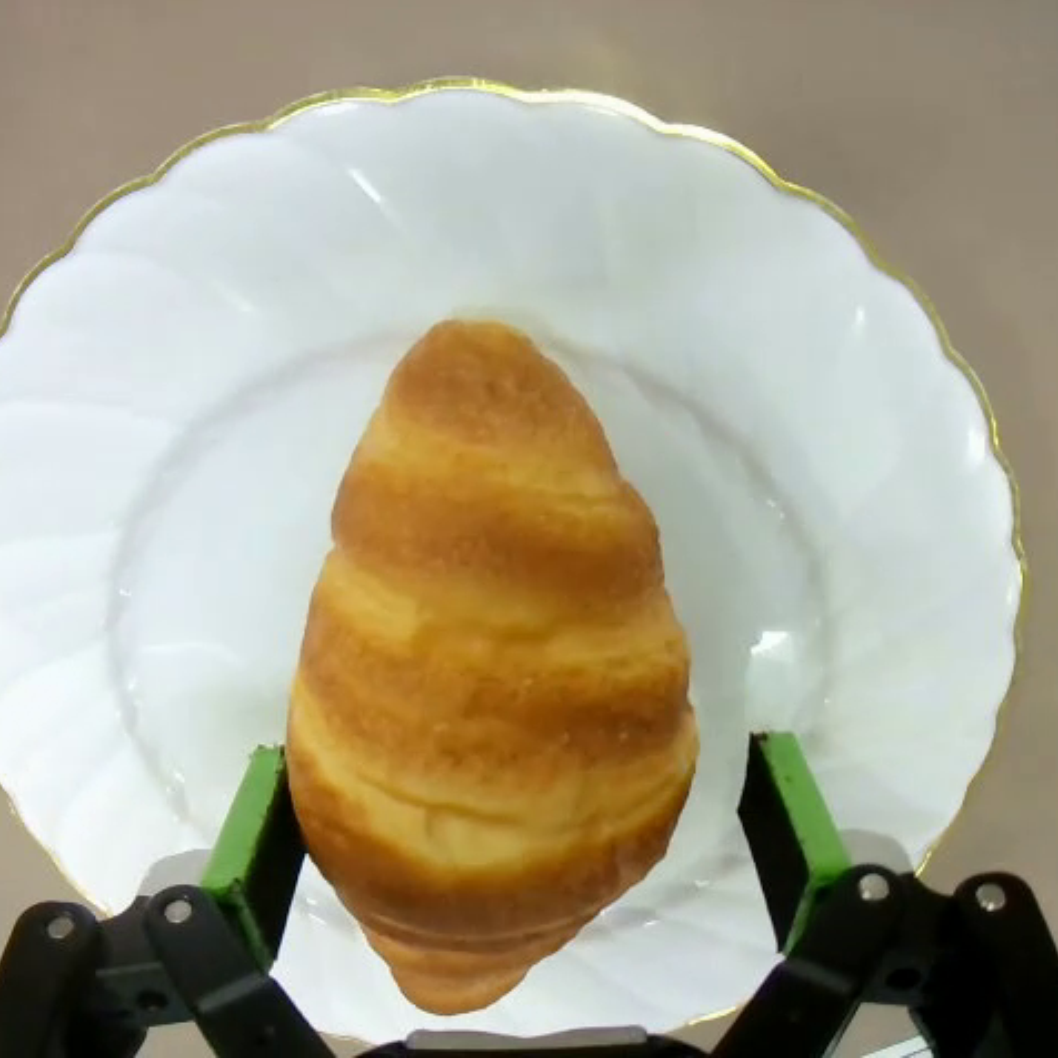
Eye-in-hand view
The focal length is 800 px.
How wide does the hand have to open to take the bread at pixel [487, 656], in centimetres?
Something like 6cm.
